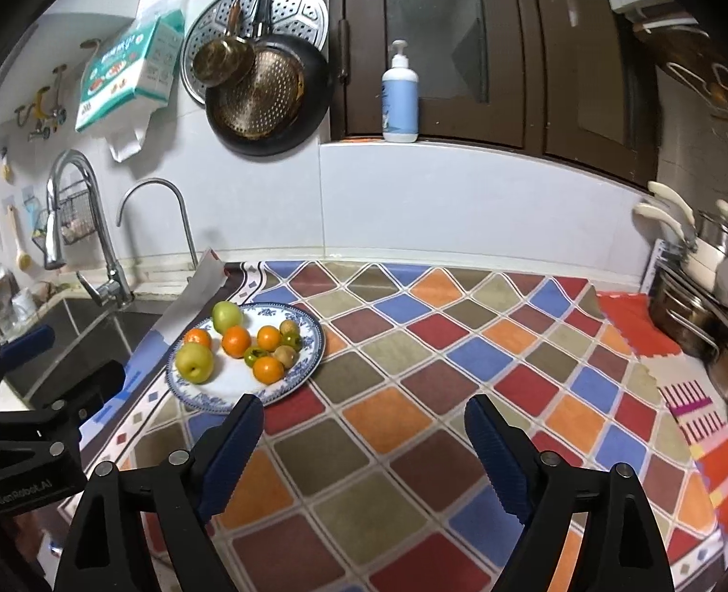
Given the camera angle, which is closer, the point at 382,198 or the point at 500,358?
the point at 500,358

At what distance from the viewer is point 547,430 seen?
24.4 centimetres

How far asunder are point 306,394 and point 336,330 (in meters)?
0.122

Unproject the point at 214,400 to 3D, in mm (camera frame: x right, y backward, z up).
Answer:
(-165, -279, -112)

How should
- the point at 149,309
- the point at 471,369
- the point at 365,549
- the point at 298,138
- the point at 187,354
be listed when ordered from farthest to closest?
the point at 149,309
the point at 298,138
the point at 471,369
the point at 187,354
the point at 365,549

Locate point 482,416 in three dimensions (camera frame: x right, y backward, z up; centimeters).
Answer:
(4.2, -9.2, -4.2)

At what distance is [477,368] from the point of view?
0.338m

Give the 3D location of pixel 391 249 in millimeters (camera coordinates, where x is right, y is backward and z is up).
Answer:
(49, -522, 84)

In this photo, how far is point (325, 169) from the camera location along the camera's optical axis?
18.19 inches

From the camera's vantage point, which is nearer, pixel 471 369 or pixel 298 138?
pixel 471 369

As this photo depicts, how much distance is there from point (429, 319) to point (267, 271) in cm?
30.3

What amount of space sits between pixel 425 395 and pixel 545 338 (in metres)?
0.226

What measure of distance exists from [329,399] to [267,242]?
352 mm

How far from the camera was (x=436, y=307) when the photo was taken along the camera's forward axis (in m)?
0.463

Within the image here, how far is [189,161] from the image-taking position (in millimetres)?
464

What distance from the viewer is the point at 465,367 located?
34.0 cm

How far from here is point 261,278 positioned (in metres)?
0.541

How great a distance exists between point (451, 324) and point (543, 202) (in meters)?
0.286

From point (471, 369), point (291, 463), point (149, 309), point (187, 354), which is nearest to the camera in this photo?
point (291, 463)

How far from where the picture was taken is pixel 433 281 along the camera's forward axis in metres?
0.496

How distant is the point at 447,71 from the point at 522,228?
329mm

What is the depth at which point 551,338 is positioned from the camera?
382mm

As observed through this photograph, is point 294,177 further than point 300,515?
Yes
